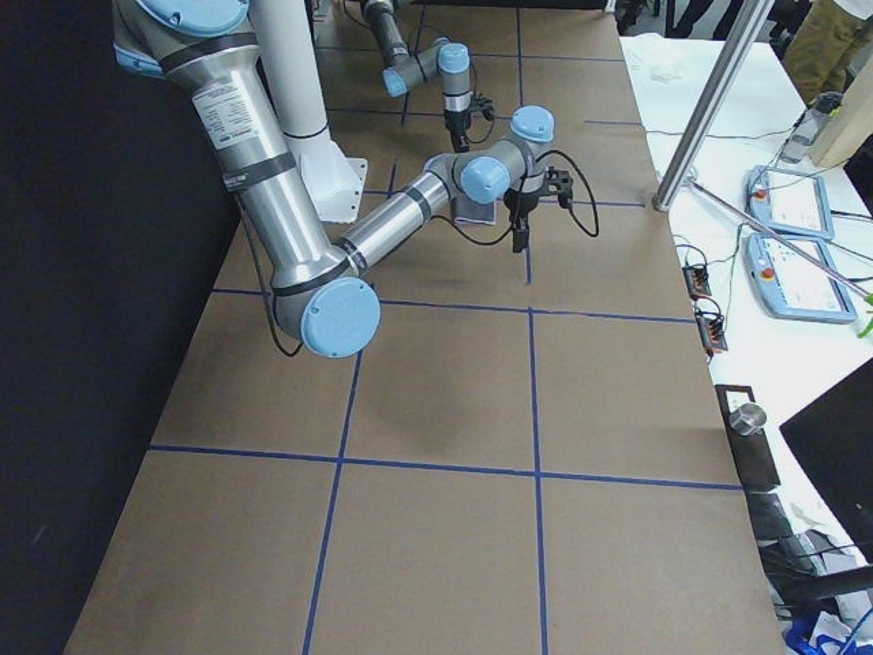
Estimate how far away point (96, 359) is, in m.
0.99
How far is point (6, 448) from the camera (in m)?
0.78
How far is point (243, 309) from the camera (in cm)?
123.4
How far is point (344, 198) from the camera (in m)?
1.45
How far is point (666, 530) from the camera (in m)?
0.94
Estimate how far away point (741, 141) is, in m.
1.79
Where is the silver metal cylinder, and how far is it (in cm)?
(748, 419), 108.5 cm
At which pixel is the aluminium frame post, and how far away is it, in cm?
(718, 89), 113.0 cm
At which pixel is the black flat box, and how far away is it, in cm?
(752, 456), 106.5 cm
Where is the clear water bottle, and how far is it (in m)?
(798, 149), 1.622 m
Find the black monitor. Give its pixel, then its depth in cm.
(832, 435), 88.1 cm
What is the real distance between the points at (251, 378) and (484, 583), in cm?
64.7
